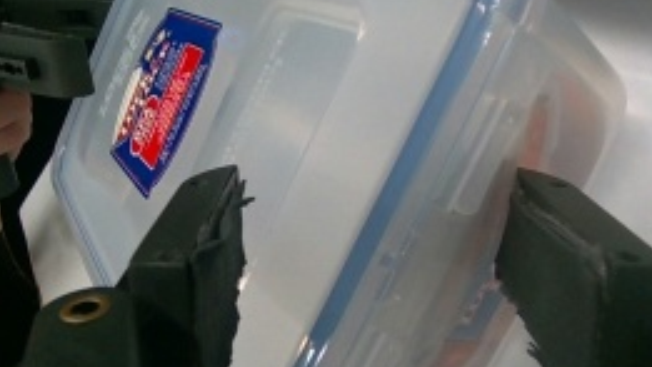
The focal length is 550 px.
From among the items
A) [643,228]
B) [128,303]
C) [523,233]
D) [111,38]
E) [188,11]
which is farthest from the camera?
[111,38]

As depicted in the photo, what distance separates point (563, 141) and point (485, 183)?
2.5cm

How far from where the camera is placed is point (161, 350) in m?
0.07

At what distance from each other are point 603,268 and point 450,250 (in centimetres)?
2.8

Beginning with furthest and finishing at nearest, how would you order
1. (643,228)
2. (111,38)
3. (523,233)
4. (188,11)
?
(111,38) > (188,11) > (643,228) > (523,233)

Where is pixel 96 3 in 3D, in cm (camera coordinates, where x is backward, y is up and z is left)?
(-26.1, 8.7, 11.1)

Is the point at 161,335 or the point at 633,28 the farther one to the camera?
the point at 633,28

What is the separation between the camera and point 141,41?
22.9 cm

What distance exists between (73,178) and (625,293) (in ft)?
0.79

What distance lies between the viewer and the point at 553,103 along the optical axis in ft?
0.32

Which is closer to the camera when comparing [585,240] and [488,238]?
[585,240]

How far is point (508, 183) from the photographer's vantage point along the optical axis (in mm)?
96

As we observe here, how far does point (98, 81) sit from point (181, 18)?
0.240ft

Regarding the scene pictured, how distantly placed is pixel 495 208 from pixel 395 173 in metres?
0.02

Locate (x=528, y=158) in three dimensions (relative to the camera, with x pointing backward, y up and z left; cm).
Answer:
(-9.8, 0.5, -3.7)

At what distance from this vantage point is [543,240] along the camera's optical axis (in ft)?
0.27

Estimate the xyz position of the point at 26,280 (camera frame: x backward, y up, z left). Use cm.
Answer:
(-39.0, -7.0, 21.6)

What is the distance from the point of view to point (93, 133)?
9.79 inches

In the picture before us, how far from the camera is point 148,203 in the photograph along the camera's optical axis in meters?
0.20

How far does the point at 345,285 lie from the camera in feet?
0.34

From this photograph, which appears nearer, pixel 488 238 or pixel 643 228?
pixel 488 238

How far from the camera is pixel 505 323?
0.14 m

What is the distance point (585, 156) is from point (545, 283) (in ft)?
0.20
